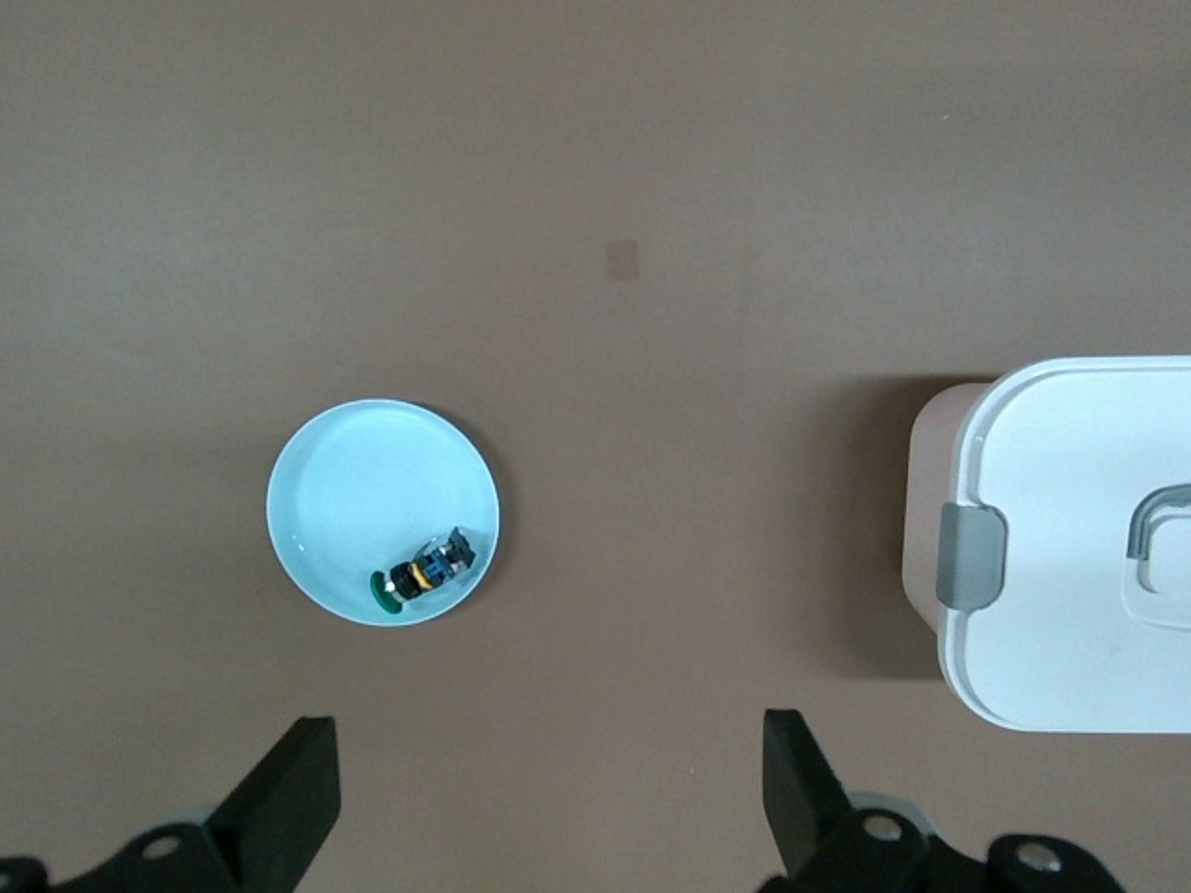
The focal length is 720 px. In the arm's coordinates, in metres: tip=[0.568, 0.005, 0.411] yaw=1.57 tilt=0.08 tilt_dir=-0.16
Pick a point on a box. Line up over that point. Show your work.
Box: pixel (1097, 559)
Spot straight below the gripper: (595, 444)
Error right in the image ~ 0.308 m
Error up in the image ~ -0.053 m
Image right, in the arm's axes = (cos(yaw), sin(yaw)) = (cos(1.57), sin(1.57)) = (0.001, 1.000)
Image up, in the arm's axes = (-sin(yaw), cos(yaw)) = (-1.000, 0.001)
Move = error right * image right + error up * image up = 0.308 * (0.001, 1.000) + (-0.053) * (-1.000, 0.001) = (0.053, 0.308) m
Goal = tip + move = (0.568, 0.005) + (0.053, 0.308) = (0.621, 0.313) m
Length of the move = sqrt(0.053**2 + 0.308**2) = 0.313 m
Lined up before the move (within 0.02 m)? 0.313 >= 0.02, so no
